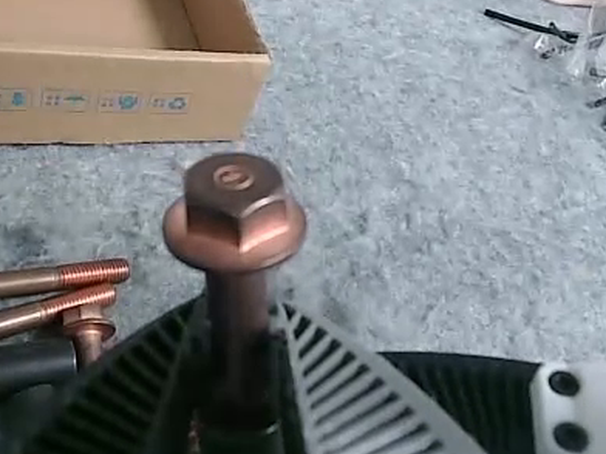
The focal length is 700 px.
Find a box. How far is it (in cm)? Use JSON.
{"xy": [64, 3], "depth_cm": 33.2}
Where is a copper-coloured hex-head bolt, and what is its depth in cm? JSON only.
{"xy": [91, 332], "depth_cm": 23.2}
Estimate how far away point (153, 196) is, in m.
0.281
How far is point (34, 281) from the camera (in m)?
0.236
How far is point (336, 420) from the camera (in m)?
0.095
